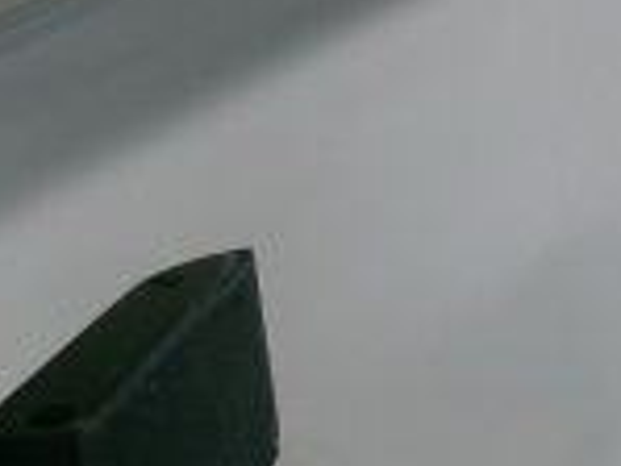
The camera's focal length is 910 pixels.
For the spot at (510, 330) versus the spot at (127, 455), the deeper object is the spot at (510, 330).
The direct distance between the spot at (293, 10) and the spot at (302, 72) works out to two centimetres.
In this image, the depth of the spot at (389, 218) is roughly twenty-one centimetres.
Checking the spot at (448, 347) against the spot at (302, 72), the farther from the camera turns out to be the spot at (302, 72).
By my estimate, the spot at (293, 10) is twenty-five centimetres from the camera.
The distance of the spot at (448, 347) from the spot at (127, 455) is about twelve centimetres.
